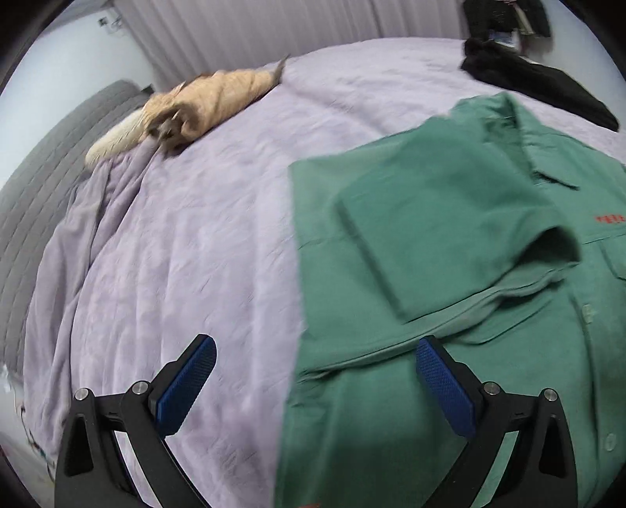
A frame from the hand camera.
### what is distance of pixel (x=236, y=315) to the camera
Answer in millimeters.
It's roughly 195 mm from the lens.

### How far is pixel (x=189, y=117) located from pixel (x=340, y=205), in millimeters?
It comes to 537 mm.

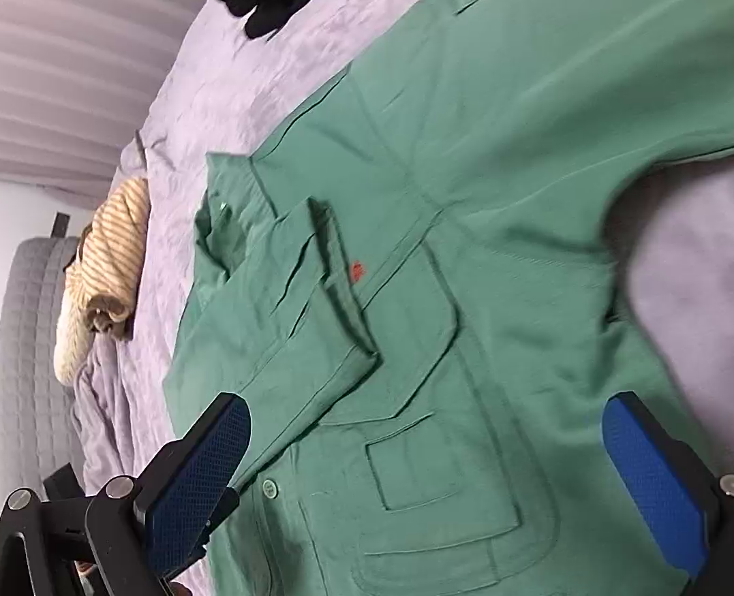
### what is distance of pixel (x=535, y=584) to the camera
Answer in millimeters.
It's roughly 133 mm from the lens.

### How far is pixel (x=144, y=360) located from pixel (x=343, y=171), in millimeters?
It comes to 697 mm.

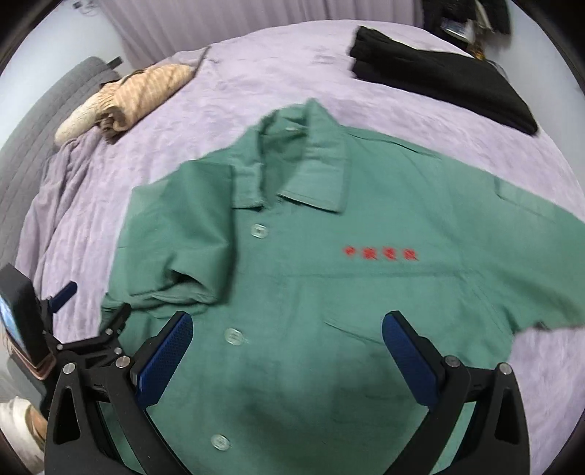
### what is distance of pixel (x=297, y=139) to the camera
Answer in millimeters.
It's roughly 276 mm from the lens.

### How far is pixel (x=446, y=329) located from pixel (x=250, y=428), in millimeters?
It comes to 198 mm.

